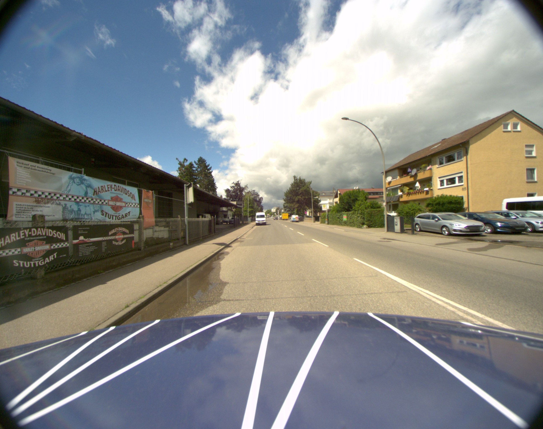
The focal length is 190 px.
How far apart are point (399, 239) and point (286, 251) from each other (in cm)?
846

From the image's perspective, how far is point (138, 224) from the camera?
6.69m

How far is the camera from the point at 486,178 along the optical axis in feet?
67.8

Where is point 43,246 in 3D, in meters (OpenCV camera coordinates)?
(-4.56, 0.60, 3.79)

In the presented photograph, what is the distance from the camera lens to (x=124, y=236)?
5997 millimetres

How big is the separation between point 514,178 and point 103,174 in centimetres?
3772

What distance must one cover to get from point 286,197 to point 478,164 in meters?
38.8

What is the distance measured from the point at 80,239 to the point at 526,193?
36.4 m

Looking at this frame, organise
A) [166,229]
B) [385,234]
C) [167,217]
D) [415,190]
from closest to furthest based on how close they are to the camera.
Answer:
[166,229]
[385,234]
[167,217]
[415,190]

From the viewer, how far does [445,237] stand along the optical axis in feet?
39.7

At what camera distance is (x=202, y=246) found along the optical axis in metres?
10.7

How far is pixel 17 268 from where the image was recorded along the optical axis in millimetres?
3395

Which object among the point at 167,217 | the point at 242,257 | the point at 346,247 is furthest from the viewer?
the point at 167,217

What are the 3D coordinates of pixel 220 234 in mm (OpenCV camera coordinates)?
(-4989, 1688, 18431)

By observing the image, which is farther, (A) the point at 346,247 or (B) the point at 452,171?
(B) the point at 452,171

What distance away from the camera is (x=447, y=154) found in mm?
23245

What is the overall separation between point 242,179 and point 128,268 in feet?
247

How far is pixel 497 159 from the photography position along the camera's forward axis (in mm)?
20707

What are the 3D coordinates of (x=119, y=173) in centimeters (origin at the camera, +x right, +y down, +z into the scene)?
(-1014, -286, 1261)

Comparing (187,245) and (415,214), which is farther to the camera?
(415,214)

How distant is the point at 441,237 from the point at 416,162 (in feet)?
70.2

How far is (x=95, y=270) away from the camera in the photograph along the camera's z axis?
4.96m

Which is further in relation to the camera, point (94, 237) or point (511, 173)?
point (511, 173)
